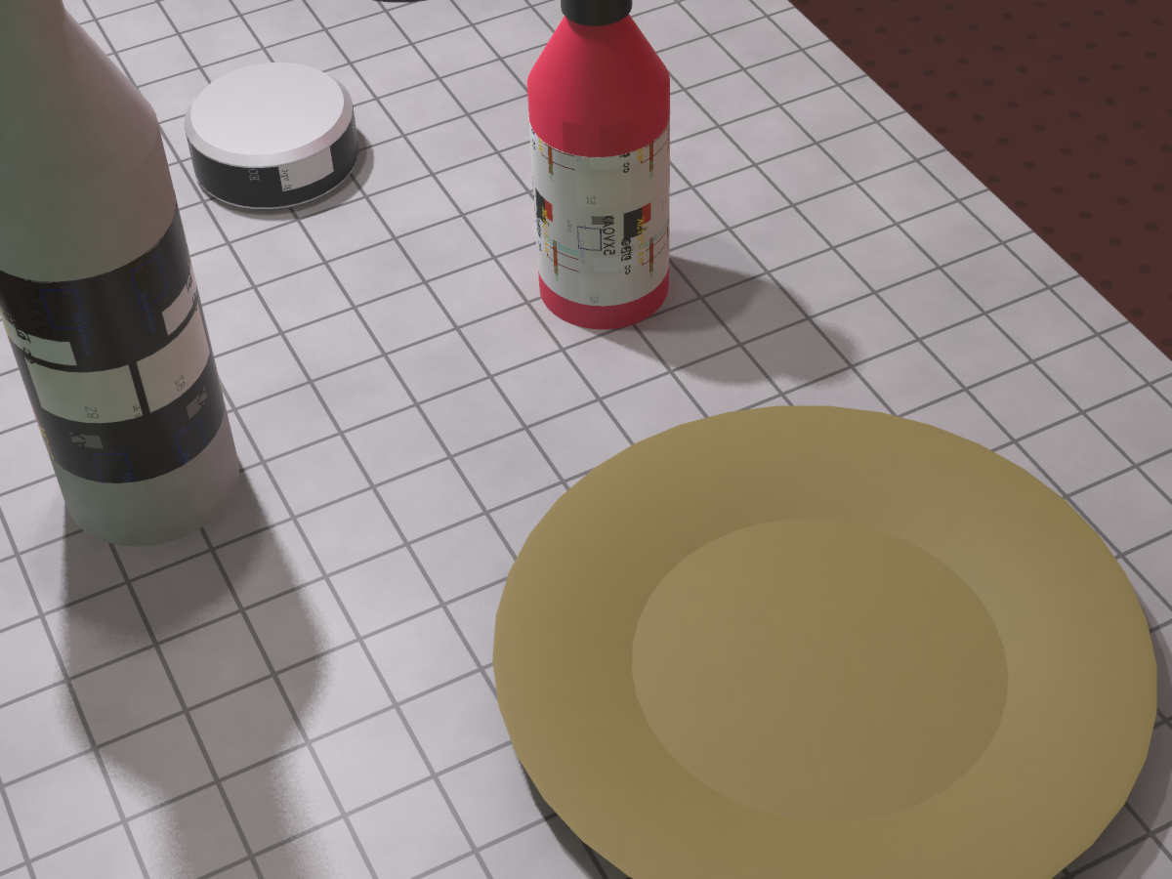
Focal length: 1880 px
the point at (262, 183)/the plate at (823, 656) farther from lens	The point at (262, 183)
camera range to the can at (272, 136)	93.1 centimetres
camera-nearest of the point at (182, 89) and the point at (767, 875)	The point at (767, 875)
